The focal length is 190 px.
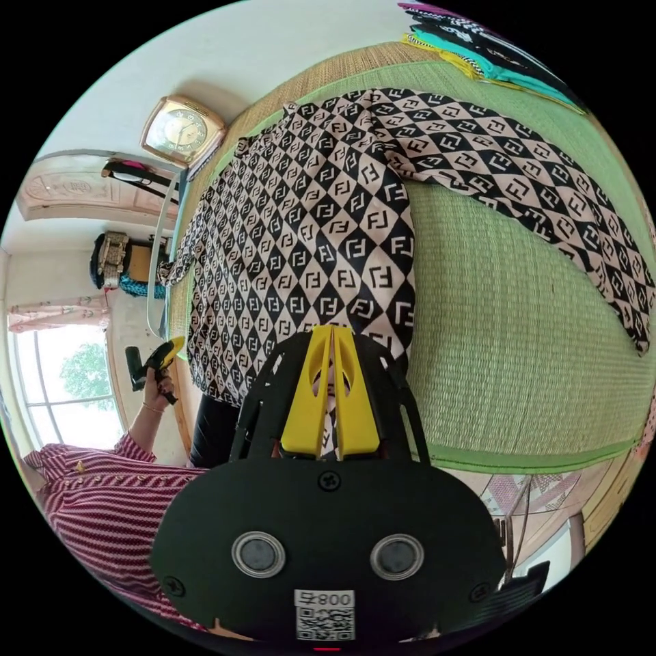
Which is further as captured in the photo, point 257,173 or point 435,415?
point 257,173

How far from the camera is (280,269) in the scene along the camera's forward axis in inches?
9.71

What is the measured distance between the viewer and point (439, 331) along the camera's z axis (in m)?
0.150

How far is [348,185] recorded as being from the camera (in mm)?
182

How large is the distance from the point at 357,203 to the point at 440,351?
16.8 centimetres

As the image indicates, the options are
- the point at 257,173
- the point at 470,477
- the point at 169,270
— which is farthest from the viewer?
the point at 169,270

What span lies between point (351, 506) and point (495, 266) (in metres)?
0.189

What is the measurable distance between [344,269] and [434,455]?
8.07 inches

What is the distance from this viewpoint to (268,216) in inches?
10.17

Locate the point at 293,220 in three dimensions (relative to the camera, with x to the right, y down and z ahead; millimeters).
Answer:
(-47, -151, 223)

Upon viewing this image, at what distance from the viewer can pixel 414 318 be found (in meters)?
0.162

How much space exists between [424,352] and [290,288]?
171 mm

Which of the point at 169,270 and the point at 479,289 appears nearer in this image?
the point at 479,289

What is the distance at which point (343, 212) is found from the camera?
0.186 metres

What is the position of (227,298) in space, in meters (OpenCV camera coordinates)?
(-0.189, -0.069, 0.326)

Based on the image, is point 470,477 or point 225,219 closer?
point 470,477

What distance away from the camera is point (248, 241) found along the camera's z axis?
0.286 m

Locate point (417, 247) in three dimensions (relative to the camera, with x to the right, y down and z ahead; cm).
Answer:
(8.1, -8.2, 15.7)

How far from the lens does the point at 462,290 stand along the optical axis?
0.454ft

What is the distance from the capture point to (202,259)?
15.70 inches

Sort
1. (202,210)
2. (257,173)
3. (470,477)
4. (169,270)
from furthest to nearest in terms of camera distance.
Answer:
(169,270)
(202,210)
(257,173)
(470,477)

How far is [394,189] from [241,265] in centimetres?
25.8

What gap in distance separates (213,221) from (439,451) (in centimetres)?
59.9
